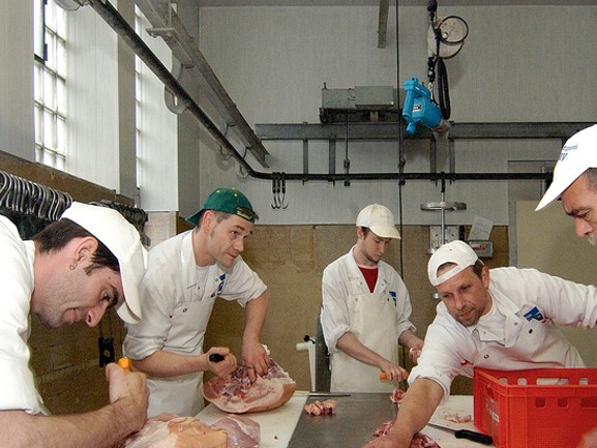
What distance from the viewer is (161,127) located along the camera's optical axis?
601cm

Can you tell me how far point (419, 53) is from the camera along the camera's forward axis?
684 cm

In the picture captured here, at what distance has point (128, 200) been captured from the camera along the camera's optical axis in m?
4.95

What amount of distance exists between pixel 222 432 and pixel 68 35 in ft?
12.5

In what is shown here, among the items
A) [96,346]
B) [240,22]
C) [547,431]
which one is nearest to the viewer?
[547,431]

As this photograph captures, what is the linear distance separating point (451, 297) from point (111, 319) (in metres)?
2.41

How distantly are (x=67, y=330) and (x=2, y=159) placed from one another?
1078 mm

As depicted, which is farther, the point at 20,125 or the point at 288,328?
the point at 288,328

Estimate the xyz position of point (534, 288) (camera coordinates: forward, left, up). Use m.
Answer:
(3.12, -1.16, -0.32)

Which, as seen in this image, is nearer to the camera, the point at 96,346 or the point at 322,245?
the point at 96,346

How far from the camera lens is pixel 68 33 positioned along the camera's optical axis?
4.86m

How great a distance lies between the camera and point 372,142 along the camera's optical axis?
6818mm

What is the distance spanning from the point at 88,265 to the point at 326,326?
114 inches

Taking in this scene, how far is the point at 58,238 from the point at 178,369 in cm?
157

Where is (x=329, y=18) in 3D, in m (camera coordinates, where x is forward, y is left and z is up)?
(6.99, -0.34, 2.19)

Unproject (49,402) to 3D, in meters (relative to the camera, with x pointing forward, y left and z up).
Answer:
(3.45, 1.30, -0.94)

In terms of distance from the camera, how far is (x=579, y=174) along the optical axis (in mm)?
1911

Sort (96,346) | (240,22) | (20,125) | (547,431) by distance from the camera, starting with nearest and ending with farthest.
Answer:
1. (547,431)
2. (20,125)
3. (96,346)
4. (240,22)

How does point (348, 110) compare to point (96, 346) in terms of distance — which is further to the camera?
point (348, 110)

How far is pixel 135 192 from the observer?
5214 millimetres

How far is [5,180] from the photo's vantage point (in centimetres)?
269

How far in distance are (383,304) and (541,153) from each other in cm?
305

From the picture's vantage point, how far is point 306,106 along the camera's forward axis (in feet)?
22.6
